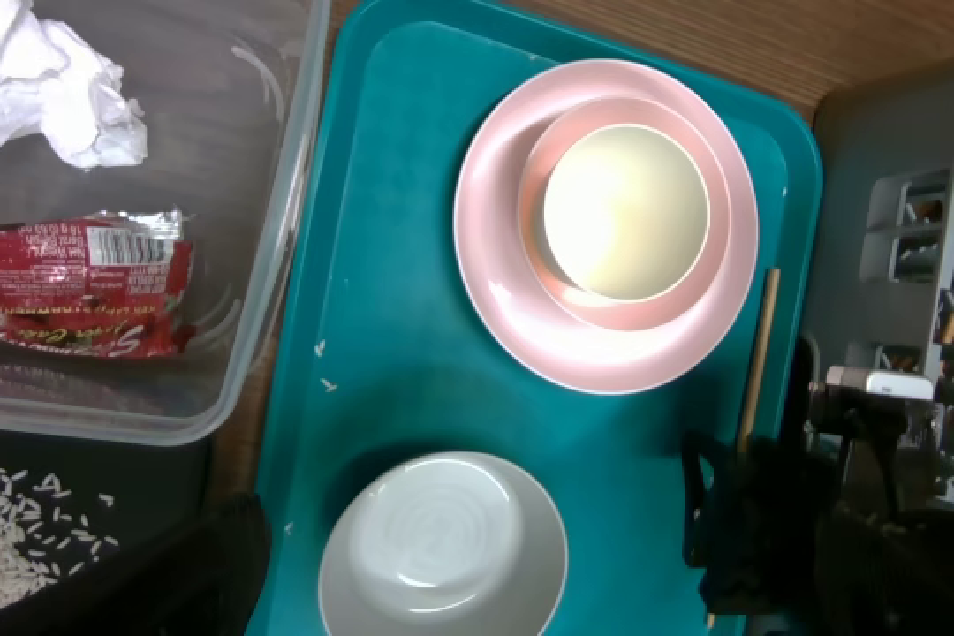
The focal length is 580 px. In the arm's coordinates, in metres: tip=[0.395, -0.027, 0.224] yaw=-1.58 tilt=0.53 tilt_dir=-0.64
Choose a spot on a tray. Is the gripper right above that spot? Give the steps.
Tray: pixel (431, 394)
Spot straight below the gripper: (408, 366)
Gap right in the image ≈ 0.013 m
Gap up in the image ≈ -0.017 m
Image right, in the arm's axes = (cos(yaw), sin(yaw)) = (cos(-1.58), sin(-1.58)) = (-0.009, -1.000)
Image up, in the arm's axes = (-sin(yaw), cos(yaw)) = (1.000, -0.009)
Move = gap right * image right + gap up * image up = 0.013 * (-0.009, -1.000) + (-0.017) * (1.000, -0.009) = (-0.017, -0.013) m
Target = tip + move = (0.395, -0.027) + (-0.017, -0.013) = (0.378, -0.040) m
Distance to move = sqrt((-0.017)^2 + (-0.013)^2) = 0.021 m
Lined up (within 0.02 m)? 0.021 >= 0.02, so no
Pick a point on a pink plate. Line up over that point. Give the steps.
Pink plate: pixel (592, 359)
Spot straight below the gripper: (408, 366)
Gap right in the image ≈ 0.103 m
Gap up in the image ≈ 0.002 m
Image right, in the arm's axes = (cos(yaw), sin(yaw)) = (cos(-1.58), sin(-1.58)) = (-0.009, -1.000)
Image up, in the arm's axes = (-sin(yaw), cos(yaw)) = (1.000, -0.009)
Move = gap right * image right + gap up * image up = 0.103 * (-0.009, -1.000) + 0.002 * (1.000, -0.009) = (0.001, -0.103) m
Target = tip + move = (0.395, -0.027) + (0.001, -0.103) = (0.396, -0.130) m
Distance to move = sqrt(0.001^2 + (-0.103)^2) = 0.103 m
Already lined up (within 0.02 m)? 0.103 >= 0.02, so no
